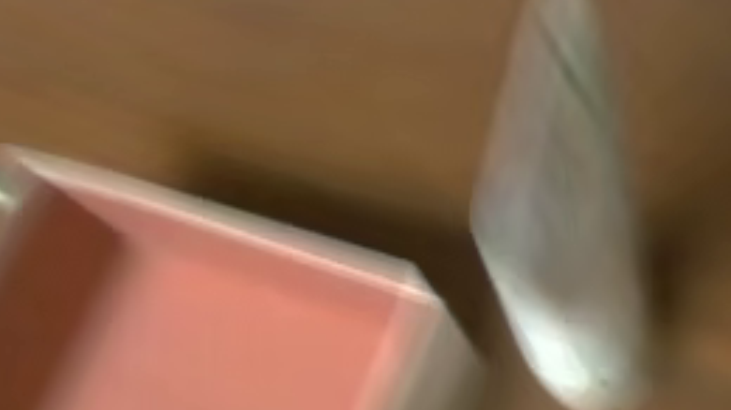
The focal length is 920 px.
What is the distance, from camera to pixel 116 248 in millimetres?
457

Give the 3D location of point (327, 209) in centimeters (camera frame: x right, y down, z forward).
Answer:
(-1.7, 0.3, 44.9)

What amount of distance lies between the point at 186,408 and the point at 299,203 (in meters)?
0.111

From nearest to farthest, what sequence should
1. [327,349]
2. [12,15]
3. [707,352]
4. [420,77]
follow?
[707,352]
[327,349]
[420,77]
[12,15]

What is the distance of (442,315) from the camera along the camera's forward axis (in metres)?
0.328

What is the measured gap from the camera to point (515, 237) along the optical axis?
20.2 cm

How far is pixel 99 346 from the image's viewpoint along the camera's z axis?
0.453 meters

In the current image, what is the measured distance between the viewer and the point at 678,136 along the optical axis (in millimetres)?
410

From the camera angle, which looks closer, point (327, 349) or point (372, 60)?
point (327, 349)

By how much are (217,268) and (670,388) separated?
21.7cm

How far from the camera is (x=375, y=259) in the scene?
430 millimetres

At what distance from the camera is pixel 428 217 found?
43.0 centimetres

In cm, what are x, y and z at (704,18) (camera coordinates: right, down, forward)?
(16.3, -9.0, 43.2)

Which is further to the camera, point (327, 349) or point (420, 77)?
point (420, 77)

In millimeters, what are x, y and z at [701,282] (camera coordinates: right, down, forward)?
(145, 33, 378)

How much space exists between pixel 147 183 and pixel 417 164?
144 millimetres

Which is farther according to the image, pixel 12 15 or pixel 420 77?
pixel 12 15

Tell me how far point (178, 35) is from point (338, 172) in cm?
13.6

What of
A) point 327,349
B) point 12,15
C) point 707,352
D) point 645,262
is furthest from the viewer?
point 12,15

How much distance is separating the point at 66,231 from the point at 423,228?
0.159 meters

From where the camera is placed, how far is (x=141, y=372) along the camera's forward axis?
44.0cm

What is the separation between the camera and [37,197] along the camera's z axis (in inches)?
15.82

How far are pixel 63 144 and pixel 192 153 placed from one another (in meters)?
0.079
